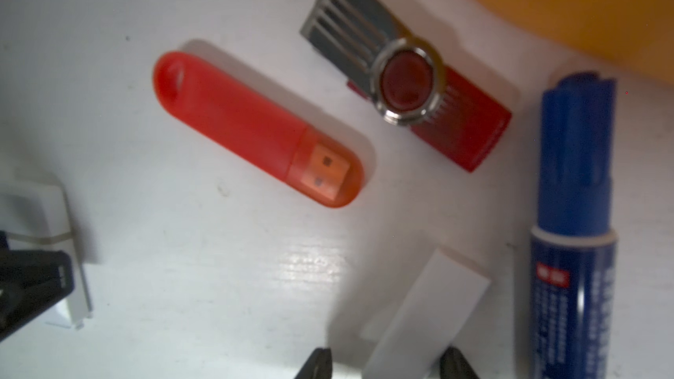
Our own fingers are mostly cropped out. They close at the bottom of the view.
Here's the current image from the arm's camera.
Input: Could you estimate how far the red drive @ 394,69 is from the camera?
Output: Approx. 0.065m
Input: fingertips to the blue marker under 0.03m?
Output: No
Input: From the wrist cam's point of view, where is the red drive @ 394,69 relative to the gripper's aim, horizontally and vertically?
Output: Right: 0.004m; up: 0.088m
